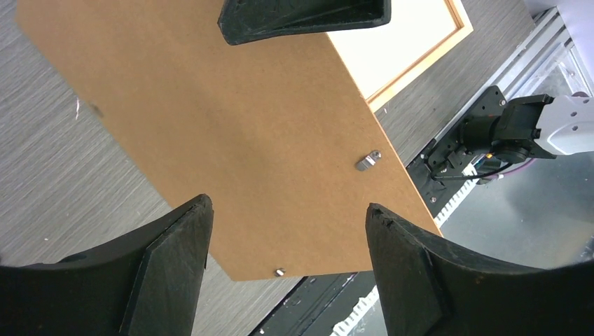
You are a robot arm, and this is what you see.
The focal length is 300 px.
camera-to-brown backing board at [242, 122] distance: 23 centimetres
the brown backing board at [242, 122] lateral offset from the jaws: Left by 4 centimetres
